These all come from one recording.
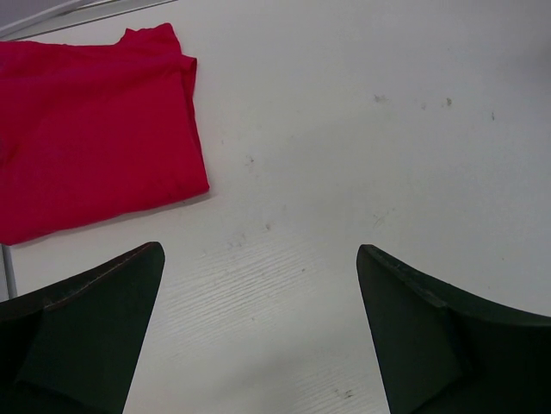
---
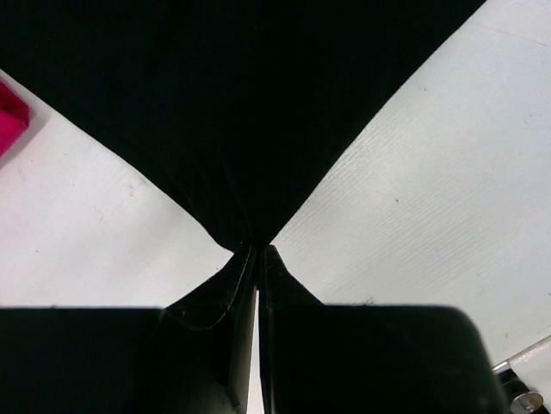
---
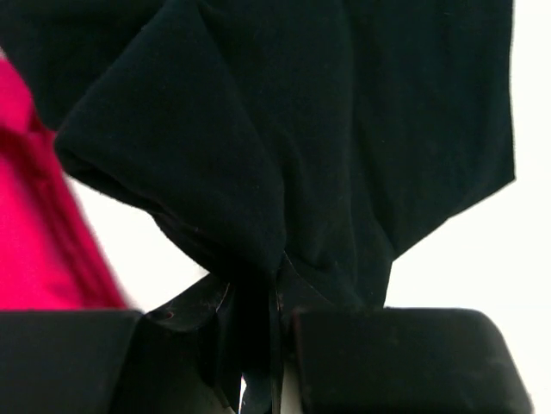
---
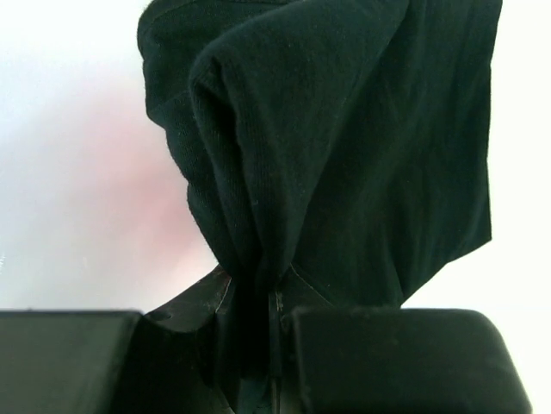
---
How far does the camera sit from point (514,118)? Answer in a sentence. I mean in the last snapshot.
I'd say 28.0 centimeters.
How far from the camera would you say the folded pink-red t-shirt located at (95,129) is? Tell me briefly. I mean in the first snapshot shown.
Close to 38.5 centimeters.
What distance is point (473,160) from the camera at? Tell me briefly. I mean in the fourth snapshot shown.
Around 28.6 centimeters.
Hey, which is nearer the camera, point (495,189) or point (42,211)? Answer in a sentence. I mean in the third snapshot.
The nearer one is point (42,211).
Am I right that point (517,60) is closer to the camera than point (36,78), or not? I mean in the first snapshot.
No.
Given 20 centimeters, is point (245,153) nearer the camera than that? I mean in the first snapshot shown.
No.
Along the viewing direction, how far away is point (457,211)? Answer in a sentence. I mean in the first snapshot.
Its depth is about 39.7 centimeters.
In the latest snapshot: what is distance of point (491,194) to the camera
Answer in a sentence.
That's 30.3 centimeters.
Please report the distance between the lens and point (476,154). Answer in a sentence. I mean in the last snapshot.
I'd estimate 28.5 centimeters.
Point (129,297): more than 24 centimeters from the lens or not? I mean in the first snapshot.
No.
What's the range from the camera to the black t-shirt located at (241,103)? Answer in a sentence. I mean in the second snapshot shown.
It's 19.5 centimeters away.
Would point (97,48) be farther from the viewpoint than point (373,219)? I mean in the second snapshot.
No.
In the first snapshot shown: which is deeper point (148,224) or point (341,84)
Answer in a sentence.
Point (341,84) is more distant.
